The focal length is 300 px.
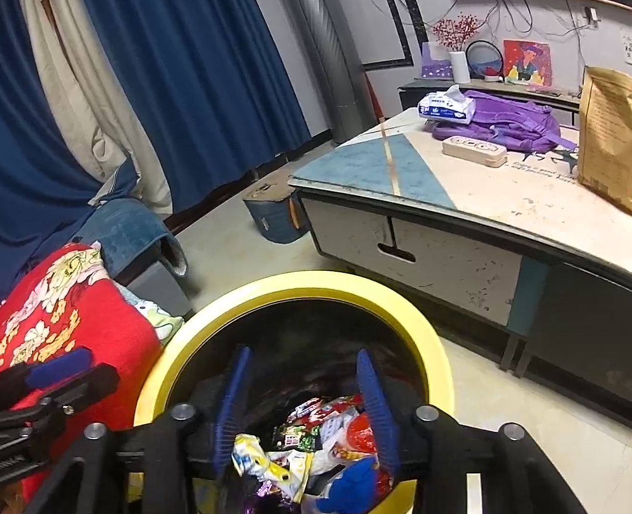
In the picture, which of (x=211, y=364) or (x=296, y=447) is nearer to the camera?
(x=211, y=364)

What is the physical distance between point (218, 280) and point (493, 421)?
1196mm

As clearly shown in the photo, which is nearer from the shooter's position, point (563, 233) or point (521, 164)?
point (563, 233)

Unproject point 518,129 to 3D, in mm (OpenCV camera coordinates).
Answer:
(515, -334, 597)

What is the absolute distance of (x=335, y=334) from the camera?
12.93 inches

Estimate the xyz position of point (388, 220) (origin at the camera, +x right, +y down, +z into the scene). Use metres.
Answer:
(0.155, -0.080, 0.637)

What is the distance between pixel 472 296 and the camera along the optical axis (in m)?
0.576

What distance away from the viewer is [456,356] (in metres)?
0.700

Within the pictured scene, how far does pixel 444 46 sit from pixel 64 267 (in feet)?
7.099

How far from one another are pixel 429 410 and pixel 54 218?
6.562 ft

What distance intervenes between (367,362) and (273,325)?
23.9 centimetres

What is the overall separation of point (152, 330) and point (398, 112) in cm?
242.3

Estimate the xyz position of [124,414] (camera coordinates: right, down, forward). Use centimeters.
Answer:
(-17.3, 14.0, 20.6)

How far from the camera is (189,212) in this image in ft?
6.412

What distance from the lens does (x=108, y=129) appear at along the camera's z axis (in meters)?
1.315

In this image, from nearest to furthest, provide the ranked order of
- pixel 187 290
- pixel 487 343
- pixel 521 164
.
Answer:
1. pixel 521 164
2. pixel 487 343
3. pixel 187 290

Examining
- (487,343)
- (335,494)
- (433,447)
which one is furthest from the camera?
(487,343)

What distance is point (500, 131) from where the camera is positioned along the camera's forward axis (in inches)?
24.58

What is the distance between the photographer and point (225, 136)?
6.287 feet

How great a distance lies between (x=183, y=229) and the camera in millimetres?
1935

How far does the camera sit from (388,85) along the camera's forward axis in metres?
2.049

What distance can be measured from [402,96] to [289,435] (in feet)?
5.944

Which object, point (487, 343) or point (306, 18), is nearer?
point (487, 343)
